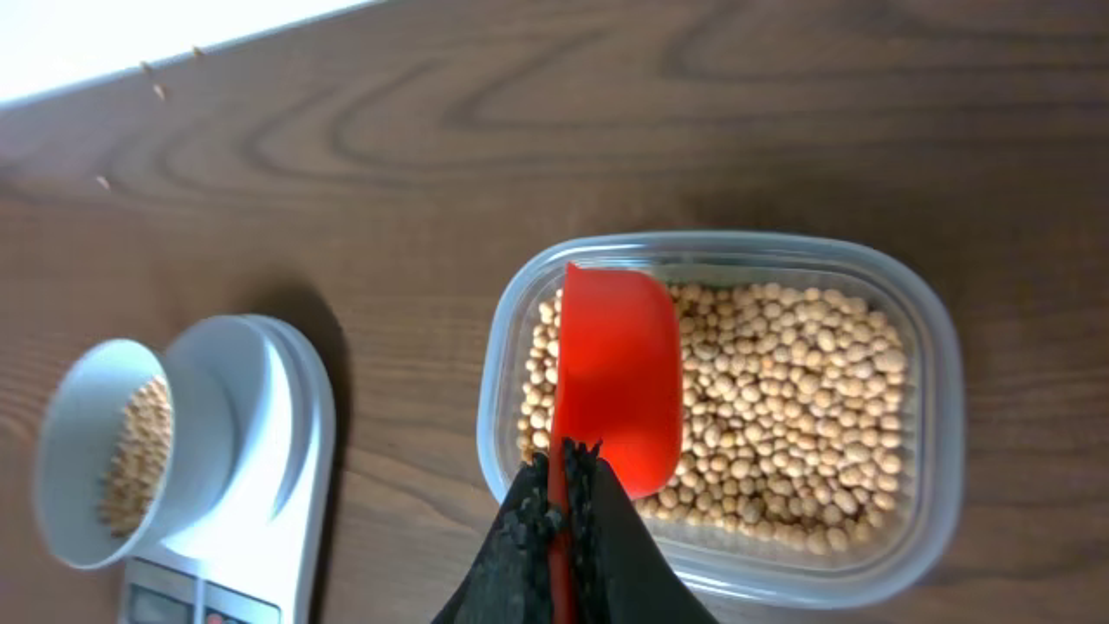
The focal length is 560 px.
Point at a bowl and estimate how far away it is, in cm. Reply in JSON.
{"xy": [122, 364], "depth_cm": 33.1}
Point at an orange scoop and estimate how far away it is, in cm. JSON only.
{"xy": [617, 399], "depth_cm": 11.8}
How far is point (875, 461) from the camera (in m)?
0.19
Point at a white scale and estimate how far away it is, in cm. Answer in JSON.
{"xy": [229, 571], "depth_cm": 32.9}
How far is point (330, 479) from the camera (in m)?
0.34
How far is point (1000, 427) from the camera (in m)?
0.21
